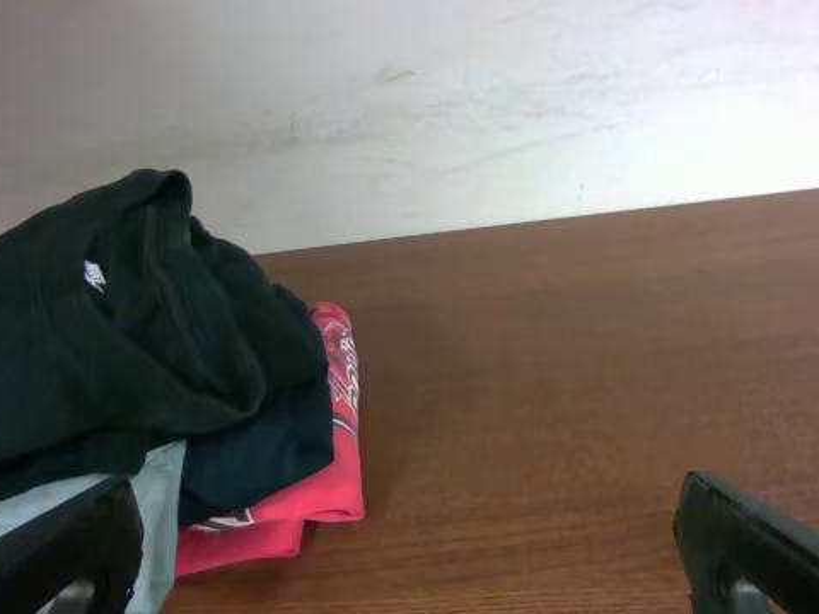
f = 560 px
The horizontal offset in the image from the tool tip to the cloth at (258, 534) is 0.08 meters left.
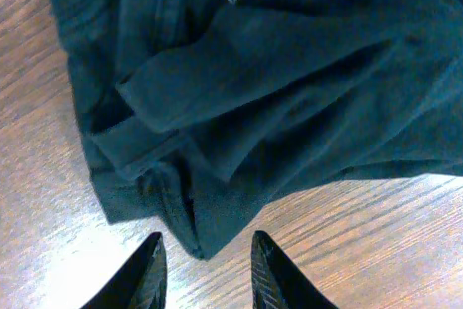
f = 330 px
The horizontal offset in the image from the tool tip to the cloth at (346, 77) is 0.06 meters right.
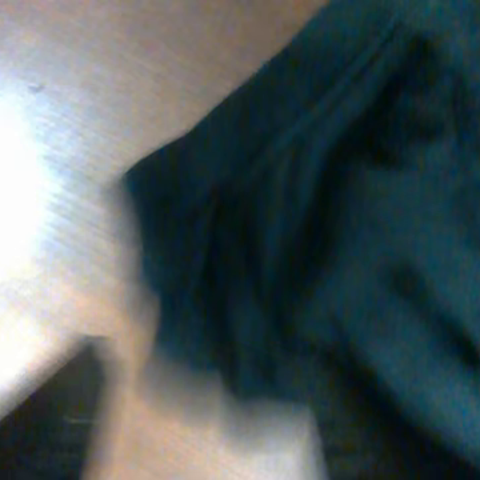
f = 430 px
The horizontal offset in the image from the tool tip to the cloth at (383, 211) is 0.07 meters right.
